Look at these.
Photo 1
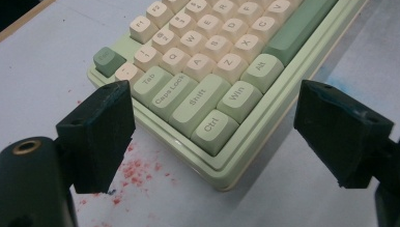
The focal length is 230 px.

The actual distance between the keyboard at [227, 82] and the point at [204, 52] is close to 1.2 inches.
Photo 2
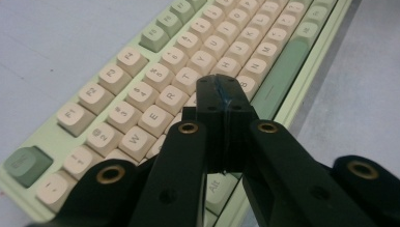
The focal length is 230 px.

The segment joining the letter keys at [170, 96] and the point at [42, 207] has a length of 3.9 inches.
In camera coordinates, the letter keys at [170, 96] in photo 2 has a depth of 6.0 inches.
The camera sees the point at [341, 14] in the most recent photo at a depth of 7.7 inches.
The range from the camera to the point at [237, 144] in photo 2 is 3.4 inches.
